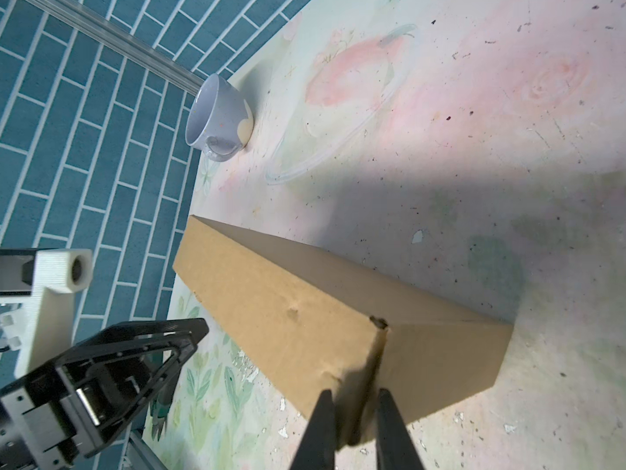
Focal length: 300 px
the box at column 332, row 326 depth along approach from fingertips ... 2 centimetres
